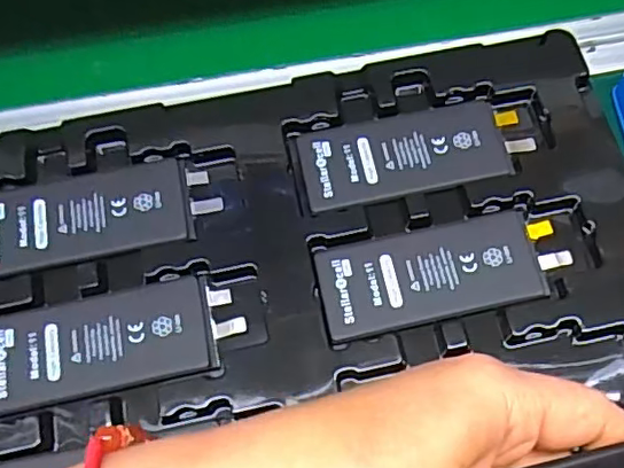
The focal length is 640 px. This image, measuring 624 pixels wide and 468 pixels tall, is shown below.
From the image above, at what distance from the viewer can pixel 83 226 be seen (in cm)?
30.2

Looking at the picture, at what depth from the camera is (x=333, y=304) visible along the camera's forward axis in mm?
276

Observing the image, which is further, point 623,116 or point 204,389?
point 623,116

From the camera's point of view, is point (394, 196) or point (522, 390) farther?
point (394, 196)

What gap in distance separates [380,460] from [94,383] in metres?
0.16

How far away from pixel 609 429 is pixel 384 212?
0.462 feet

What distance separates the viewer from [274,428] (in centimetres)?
16.3

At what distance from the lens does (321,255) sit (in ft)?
0.94

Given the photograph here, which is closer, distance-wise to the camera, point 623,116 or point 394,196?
point 394,196

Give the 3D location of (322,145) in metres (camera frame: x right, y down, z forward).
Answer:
(0.006, -0.042, 0.311)

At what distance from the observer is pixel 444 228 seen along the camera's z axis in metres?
0.29

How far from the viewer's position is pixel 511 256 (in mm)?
280

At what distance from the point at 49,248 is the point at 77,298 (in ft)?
0.10

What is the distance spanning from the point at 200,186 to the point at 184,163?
0.046 feet

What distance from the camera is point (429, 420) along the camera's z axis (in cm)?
16.0

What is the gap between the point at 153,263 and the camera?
0.950 feet

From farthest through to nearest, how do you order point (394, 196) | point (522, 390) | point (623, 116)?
point (623, 116) → point (394, 196) → point (522, 390)

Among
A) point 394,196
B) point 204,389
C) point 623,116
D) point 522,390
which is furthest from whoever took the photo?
point 623,116

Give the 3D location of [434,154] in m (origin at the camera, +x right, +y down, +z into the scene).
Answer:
(0.058, -0.038, 0.306)

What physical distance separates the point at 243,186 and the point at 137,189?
0.05m

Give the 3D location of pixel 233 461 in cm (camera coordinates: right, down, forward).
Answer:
(-1.9, 5.6, 15.5)

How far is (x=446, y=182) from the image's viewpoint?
0.975ft

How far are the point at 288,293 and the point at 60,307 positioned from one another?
9.9 cm
